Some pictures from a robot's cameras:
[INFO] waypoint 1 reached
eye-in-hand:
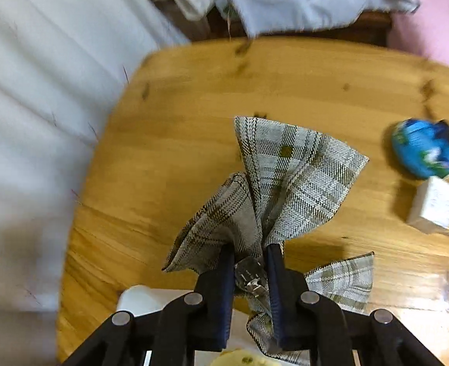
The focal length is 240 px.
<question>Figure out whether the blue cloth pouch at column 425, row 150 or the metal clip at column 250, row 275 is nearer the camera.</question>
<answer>The metal clip.</answer>
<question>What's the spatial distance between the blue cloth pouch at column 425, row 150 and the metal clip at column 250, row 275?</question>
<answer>225 mm.</answer>
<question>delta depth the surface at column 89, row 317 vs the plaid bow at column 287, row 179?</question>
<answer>229 mm.</answer>
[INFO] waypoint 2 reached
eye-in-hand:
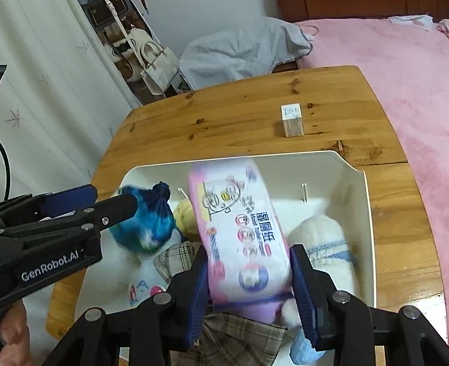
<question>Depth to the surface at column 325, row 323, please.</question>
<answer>61 mm.</answer>
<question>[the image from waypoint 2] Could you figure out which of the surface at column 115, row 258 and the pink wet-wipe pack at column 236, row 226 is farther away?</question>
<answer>The surface at column 115, row 258.</answer>
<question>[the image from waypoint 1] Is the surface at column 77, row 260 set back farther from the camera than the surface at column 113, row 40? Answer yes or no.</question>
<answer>No.</answer>
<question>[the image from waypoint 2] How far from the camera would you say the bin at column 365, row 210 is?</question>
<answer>182 mm.</answer>
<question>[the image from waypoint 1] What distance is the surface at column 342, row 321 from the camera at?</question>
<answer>57 mm.</answer>
